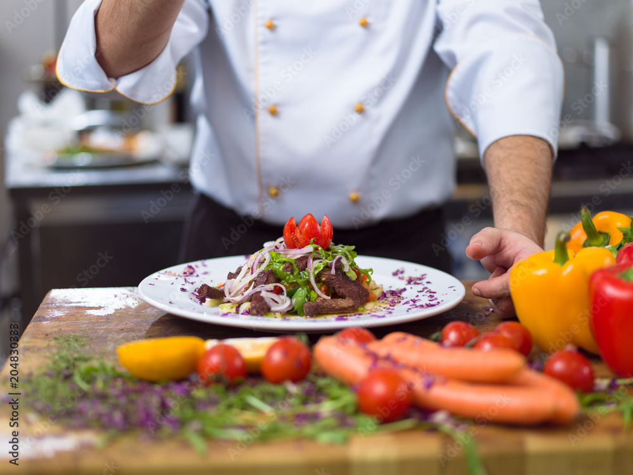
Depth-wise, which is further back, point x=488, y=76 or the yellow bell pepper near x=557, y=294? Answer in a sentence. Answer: In this photo, of point x=488, y=76 and the yellow bell pepper near x=557, y=294, the more distant one is point x=488, y=76.
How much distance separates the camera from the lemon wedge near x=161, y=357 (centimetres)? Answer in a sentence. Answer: Seen from the camera, the lemon wedge near x=161, y=357 lies at a depth of 69.8 cm.
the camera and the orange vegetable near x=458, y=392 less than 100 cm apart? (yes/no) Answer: Yes.
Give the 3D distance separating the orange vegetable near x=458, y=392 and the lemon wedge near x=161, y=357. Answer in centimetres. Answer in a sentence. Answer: The direct distance between the orange vegetable near x=458, y=392 and the lemon wedge near x=161, y=357 works out to 22.6 cm.
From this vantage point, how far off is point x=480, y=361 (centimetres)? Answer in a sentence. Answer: Point x=480, y=361 appears at a camera distance of 66.1 cm.
